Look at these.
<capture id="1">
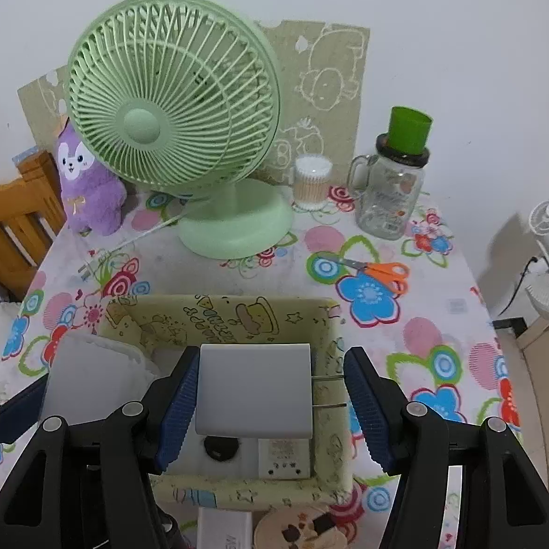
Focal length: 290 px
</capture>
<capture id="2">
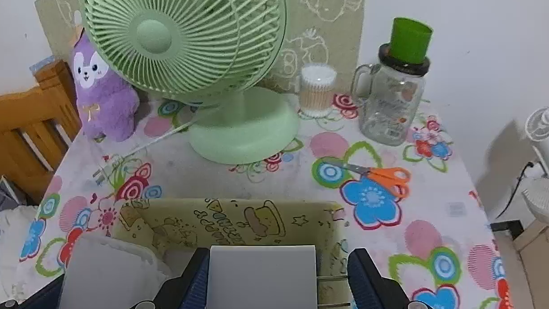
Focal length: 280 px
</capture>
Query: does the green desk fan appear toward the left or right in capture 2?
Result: left
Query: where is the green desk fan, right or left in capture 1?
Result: left
